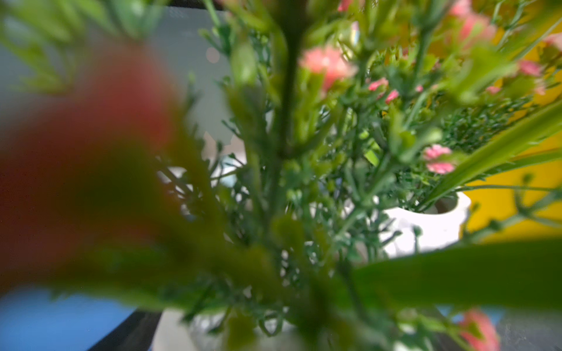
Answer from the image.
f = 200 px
viewer distance to pixel (393, 332)	6.2 cm
direct distance pixel (393, 332)–pixel (205, 309)	6.7 cm
Euclidean pixel (370, 314)–pixel (352, 303)	0.6 cm
sensor-to-pixel (392, 317) distance	6.1 cm
